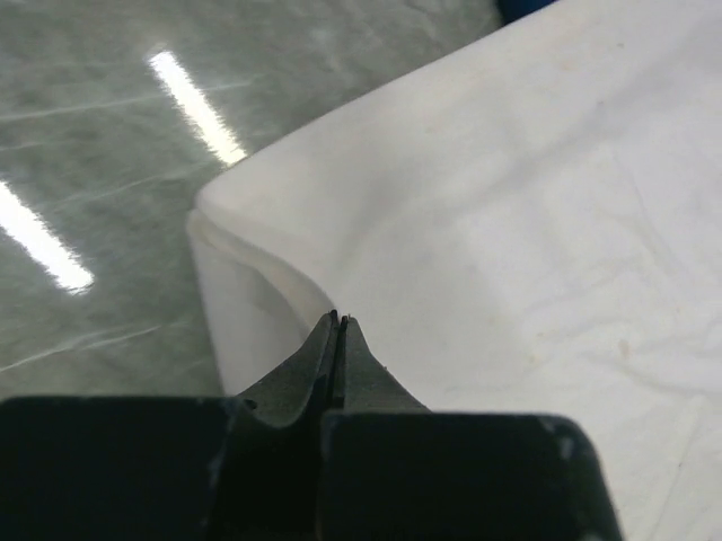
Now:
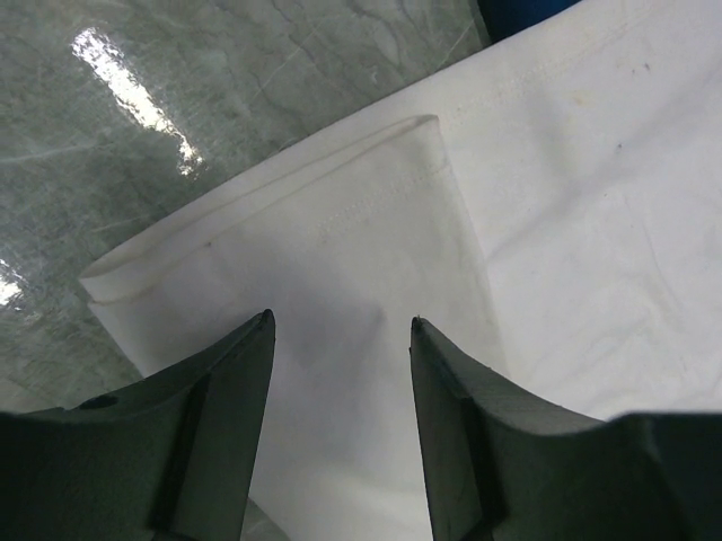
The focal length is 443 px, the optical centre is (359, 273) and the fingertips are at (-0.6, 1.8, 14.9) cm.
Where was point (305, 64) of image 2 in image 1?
[376, 40]
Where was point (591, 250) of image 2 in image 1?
[585, 192]
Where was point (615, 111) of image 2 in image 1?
[596, 76]
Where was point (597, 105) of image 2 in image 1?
[581, 71]
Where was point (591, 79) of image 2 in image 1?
[576, 52]
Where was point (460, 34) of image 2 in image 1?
[482, 22]
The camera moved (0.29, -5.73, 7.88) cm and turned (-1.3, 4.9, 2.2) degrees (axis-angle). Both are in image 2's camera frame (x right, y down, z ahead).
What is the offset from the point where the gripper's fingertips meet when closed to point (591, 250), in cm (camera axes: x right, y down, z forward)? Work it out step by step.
Match in image 1: (585, 192)
Lens distortion: small
Corrected for the turn = (585, 192) rotated by (1.3, -4.9, -2.2) degrees = (537, 177)
Disparity in y = 177 - 250 = -73 px
Pixels from centre = 177 - 273 = -96 px
Depth = (focal length × move down - pixels from centre × move ahead) / disparity = (443 × (-5.73) - (-96) × 7.88) / (-73) = (-2538.39 - (-756.48)) / (-73) = -1781.91 / (-73) = 24.4 cm
Right of the camera = (x - centre x) × depth / focal length = (591 - 359) × 24.4 / 443 = 12.8 cm
Down from the camera = (y - centre y) × depth / focal length = (250 - 273) × 24.4 / 443 = -1.3 cm
Offset = (right, down, depth) - fingertips = (12.8, -1.3, 24.4) - (-0.6, 1.8, 14.9) = (13.4, -3.1, 9.5) cm
Is that point where the fingertips would close? no
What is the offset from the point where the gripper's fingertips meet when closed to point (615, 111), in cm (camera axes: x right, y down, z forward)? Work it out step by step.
Match in image 1: (596, 76)
Lens distortion: small
Corrected for the turn = (596, 76) rotated by (1.3, -4.9, -2.2) degrees = (544, 64)
Disparity in x = 544 - 615 = -71 px
Pixels from centre = 544 - 359 = 185 px
Depth = (focal length × move right - pixels from centre × move ahead) / disparity = (443 × 0.29 - 185 × 7.88) / (-71) = (128.47 - 1457.8) / (-71) = -1329.33 / (-71) = 18.7 cm
Right of the camera ≈ 11.0 cm
Down from the camera ≈ -7.0 cm
Offset = (right, down, depth) - fingertips = (11.0, -7.0, 18.7) - (-0.6, 1.8, 14.9) = (11.6, -8.8, 3.8) cm
Is that point where the fingertips would close? no
